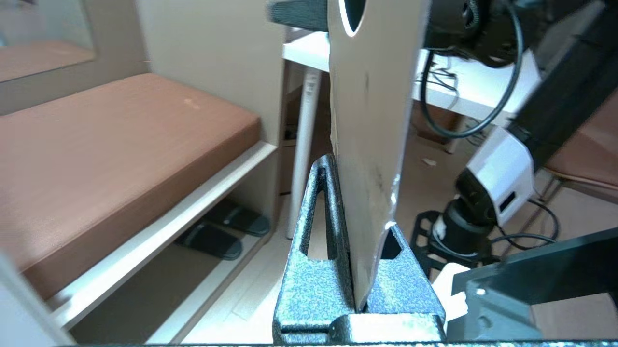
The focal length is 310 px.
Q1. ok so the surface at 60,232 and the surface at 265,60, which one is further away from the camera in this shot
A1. When the surface at 60,232 and the surface at 265,60 are compared by camera distance, the farther is the surface at 265,60.

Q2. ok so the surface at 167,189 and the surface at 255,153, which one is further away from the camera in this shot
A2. When the surface at 167,189 and the surface at 255,153 are compared by camera distance, the farther is the surface at 255,153.

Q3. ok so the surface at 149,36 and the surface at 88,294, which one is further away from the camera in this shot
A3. When the surface at 149,36 and the surface at 88,294 are compared by camera distance, the farther is the surface at 149,36.

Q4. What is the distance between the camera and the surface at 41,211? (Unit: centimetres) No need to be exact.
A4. The image puts the surface at 41,211 at a depth of 53 cm.

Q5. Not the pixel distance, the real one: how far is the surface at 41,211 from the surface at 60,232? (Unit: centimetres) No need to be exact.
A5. Taking depth into account, the surface at 41,211 and the surface at 60,232 are 7 cm apart.

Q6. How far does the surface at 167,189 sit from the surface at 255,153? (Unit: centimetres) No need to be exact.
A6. The surface at 255,153 and the surface at 167,189 sit about 30 cm from each other.

